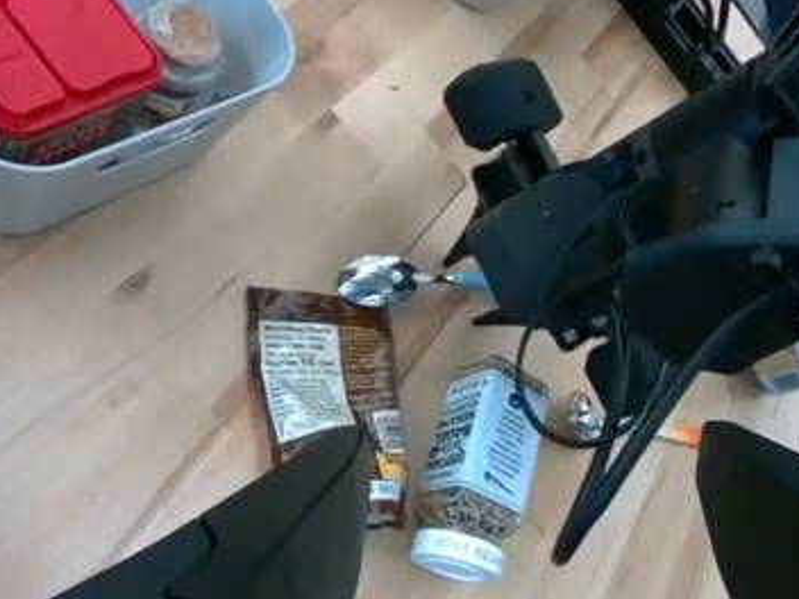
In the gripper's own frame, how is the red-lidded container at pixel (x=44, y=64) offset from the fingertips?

Left by 15.4 centimeters, up by 5.4 centimeters, forward by 16.2 centimeters

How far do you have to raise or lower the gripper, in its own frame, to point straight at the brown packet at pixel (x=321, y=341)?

Down by 7.8 centimeters

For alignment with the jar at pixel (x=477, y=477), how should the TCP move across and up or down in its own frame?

Left by 0.8 centimeters, down by 13.4 centimeters

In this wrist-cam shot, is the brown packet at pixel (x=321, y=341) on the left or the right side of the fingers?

Left

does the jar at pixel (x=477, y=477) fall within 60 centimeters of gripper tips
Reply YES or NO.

YES

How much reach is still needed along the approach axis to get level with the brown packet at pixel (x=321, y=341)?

About 24.6 centimeters

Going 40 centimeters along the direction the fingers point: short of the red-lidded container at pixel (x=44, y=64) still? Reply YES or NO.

NO

